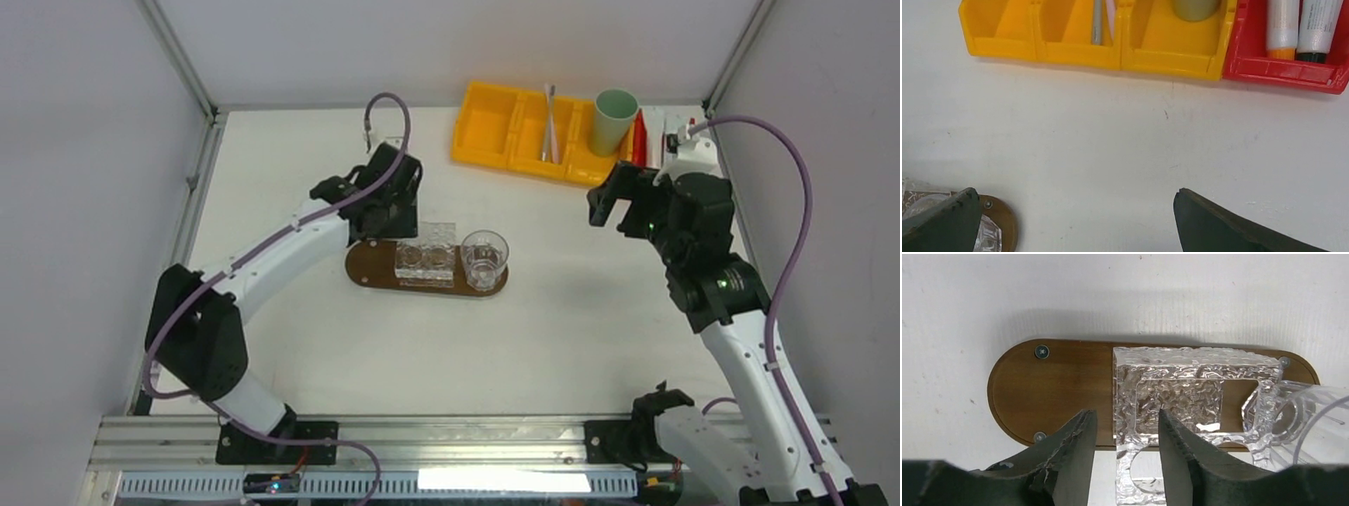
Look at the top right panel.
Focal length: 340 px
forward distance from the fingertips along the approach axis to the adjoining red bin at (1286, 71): 8.5 in
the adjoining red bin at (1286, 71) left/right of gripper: right
